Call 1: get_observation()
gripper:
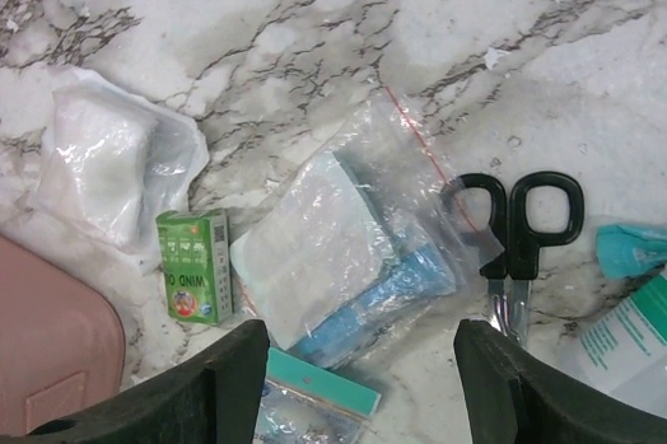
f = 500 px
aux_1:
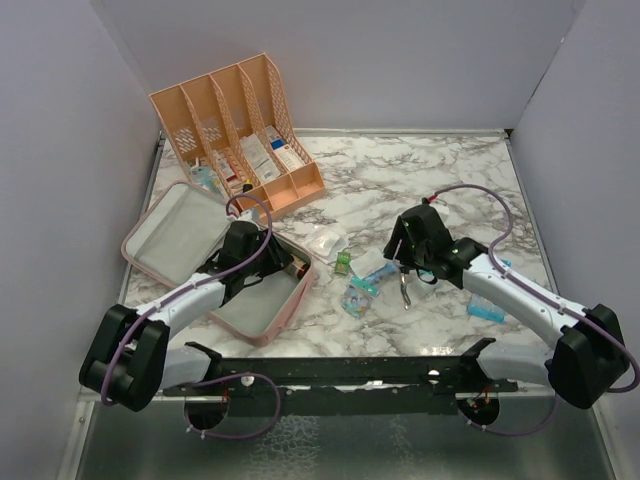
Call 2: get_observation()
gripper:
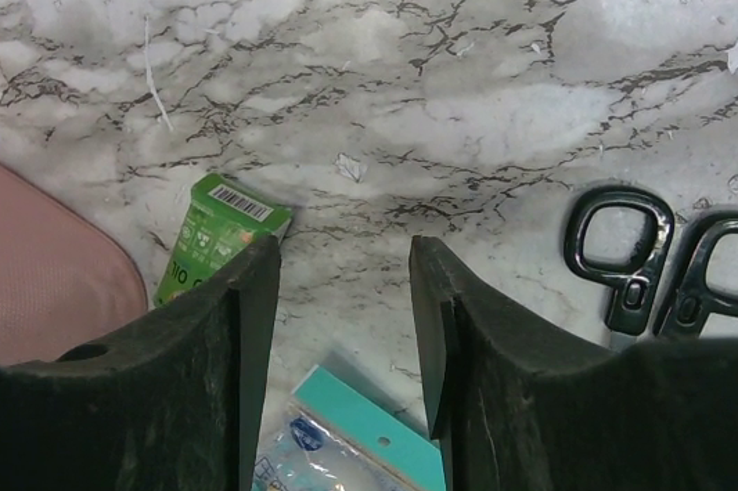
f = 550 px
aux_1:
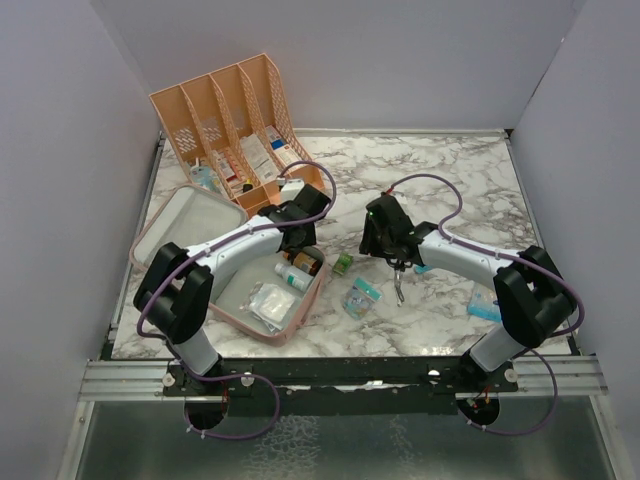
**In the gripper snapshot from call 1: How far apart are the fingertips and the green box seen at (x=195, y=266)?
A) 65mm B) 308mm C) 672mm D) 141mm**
D

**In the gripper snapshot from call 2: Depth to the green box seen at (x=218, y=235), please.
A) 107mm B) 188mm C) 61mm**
B

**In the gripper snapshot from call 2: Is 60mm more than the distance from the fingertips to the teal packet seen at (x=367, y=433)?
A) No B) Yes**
A

